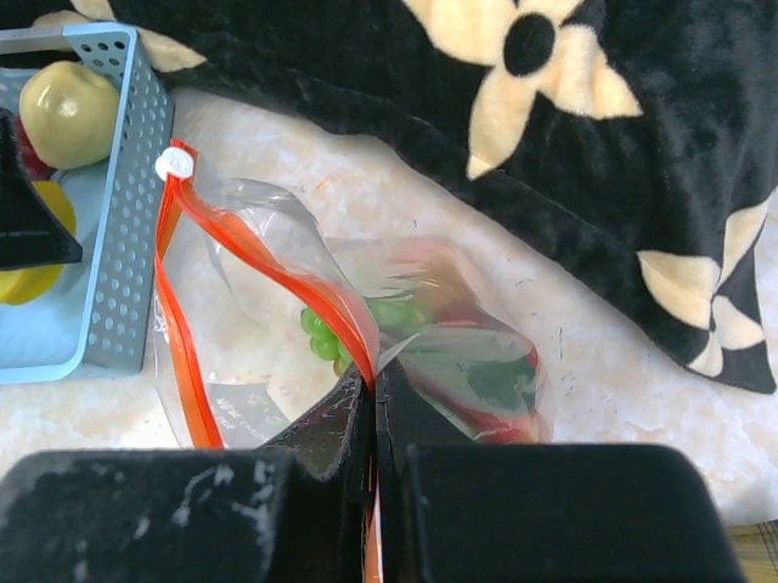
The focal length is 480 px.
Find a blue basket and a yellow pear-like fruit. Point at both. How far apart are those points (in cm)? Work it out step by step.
Blue basket: pixel (85, 328), depth ~ 30.6 cm
Yellow pear-like fruit: pixel (68, 103), depth ~ 38.5 cm
Offset in the image plane ~ 19.0 cm
Depth offset = 38.5 - 30.6 = 7.9 cm
Total distance = sqrt(offset in the image plane**2 + depth offset**2) = sqrt(19.0**2 + 7.9**2) = 20.6 cm
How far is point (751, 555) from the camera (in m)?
0.290
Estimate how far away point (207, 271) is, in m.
0.405
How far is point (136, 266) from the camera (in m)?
0.373
